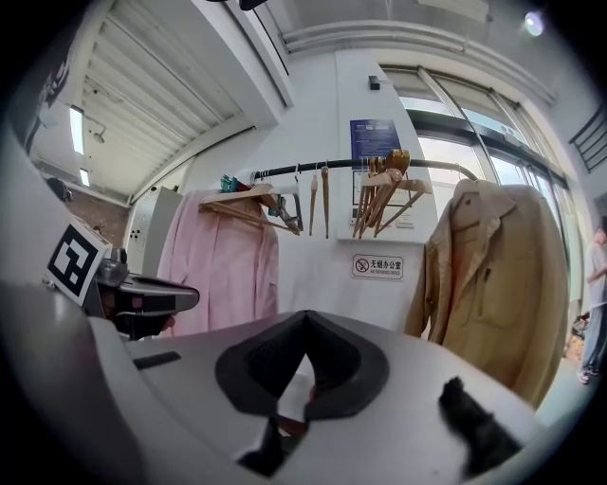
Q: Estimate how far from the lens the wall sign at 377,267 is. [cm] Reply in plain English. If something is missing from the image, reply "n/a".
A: 64.9 cm from the camera.
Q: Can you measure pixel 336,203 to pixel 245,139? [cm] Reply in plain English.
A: 117.7 cm or so.
